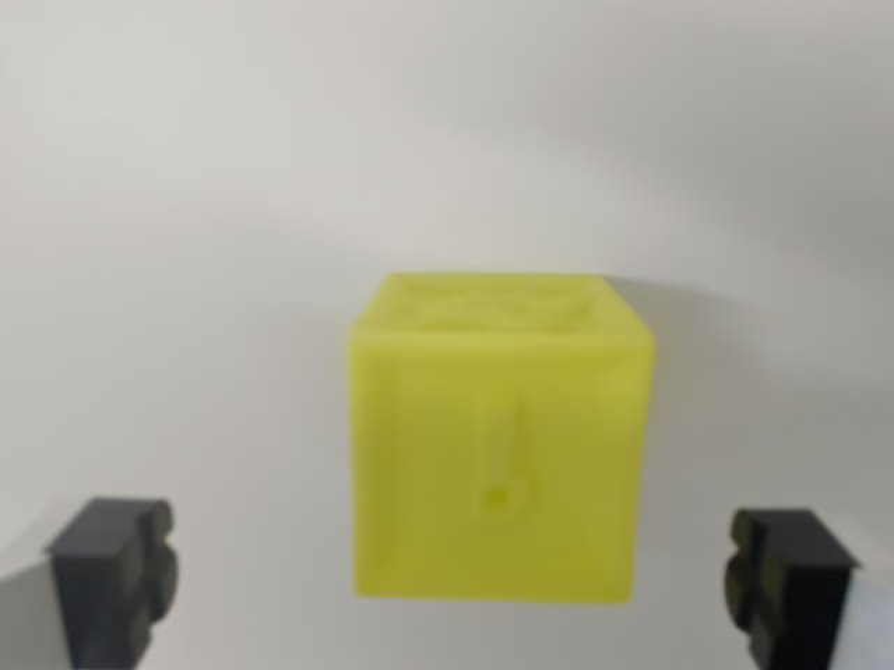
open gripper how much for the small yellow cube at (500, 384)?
Approx. 0.054 m
